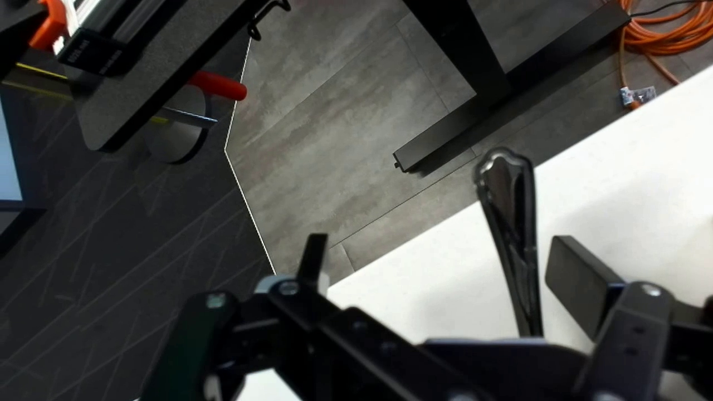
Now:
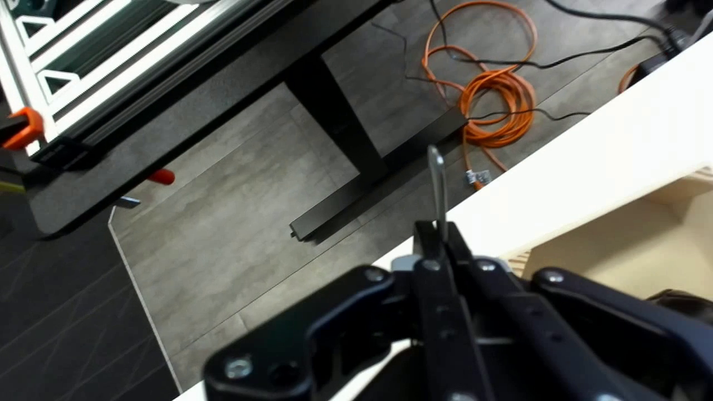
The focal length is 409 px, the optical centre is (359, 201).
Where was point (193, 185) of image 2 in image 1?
[297, 112]
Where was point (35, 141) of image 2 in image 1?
[60, 37]
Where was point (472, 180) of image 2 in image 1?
[629, 100]
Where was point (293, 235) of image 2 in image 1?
[397, 165]
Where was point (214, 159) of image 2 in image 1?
[318, 82]
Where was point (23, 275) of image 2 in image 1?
[161, 194]
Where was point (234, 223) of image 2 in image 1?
[337, 151]
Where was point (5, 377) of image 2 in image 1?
[154, 279]
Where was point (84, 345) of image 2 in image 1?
[210, 259]
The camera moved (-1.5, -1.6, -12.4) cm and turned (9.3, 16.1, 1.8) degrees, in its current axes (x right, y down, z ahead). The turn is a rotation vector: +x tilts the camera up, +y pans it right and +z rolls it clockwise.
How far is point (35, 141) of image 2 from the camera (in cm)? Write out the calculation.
In image 1: (60, 37)
Lens distortion: small
Corrected for the turn = (60, 37) rotated by (-9.3, -16.1, -1.8) degrees = (-147, 87)
Disparity in x = -147 - 35 = -182 px
Pixels from centre = -147 - 359 = -506 px
Depth = (focal length × move right - pixels from centre × move ahead) / disparity = (409 × (-1.5) - (-506) × (-12.4)) / (-182) = (-613.5 - 6274.4) / (-182) = -6887.9 / (-182) = 37.8 cm
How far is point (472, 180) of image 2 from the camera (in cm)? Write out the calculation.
In image 1: (629, 100)
Lens distortion: small
Corrected for the turn = (629, 100) rotated by (-9.3, -16.1, -1.8) degrees = (480, 171)
Disparity in y = 171 - 180 = -9 px, too small to triangulate
Depth ≈ 114.4 cm
